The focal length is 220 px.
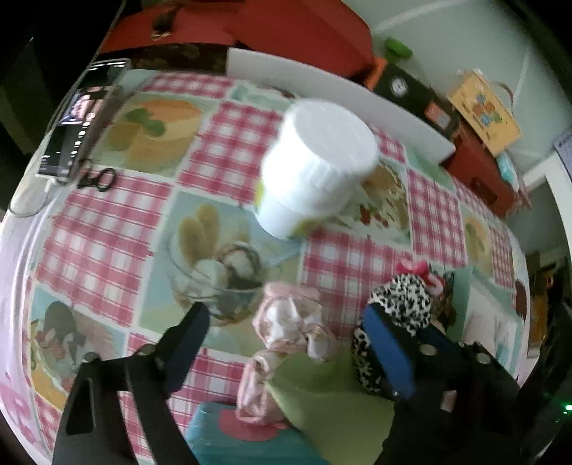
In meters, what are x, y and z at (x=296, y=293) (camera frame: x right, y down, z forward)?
(0.008, 0.033, 0.152)

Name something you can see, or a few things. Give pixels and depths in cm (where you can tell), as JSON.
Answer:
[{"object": "phone", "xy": [75, 132]}, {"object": "pink scrunchie", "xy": [290, 322], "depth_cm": 13.6}, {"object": "green cloth", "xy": [322, 397], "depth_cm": 10.5}, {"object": "checked tablecloth", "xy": [107, 250], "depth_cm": 13.4}]

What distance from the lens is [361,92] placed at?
0.797 ft

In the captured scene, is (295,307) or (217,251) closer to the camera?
(295,307)

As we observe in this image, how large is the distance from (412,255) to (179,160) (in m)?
0.25

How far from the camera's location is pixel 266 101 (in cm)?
21.7

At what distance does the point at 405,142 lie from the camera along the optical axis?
11.61 inches

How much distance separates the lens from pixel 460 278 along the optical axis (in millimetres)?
205

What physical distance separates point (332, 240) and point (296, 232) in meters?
0.05

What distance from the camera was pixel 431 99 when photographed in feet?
0.74

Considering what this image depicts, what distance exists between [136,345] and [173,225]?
9.8cm

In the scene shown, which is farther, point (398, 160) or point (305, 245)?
point (398, 160)

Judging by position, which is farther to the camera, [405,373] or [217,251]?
[217,251]

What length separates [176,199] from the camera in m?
0.16

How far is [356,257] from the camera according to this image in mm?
190

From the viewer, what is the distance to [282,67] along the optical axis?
0.23m

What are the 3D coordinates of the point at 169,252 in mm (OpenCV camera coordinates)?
(-87, 5, 149)

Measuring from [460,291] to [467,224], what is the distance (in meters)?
0.14
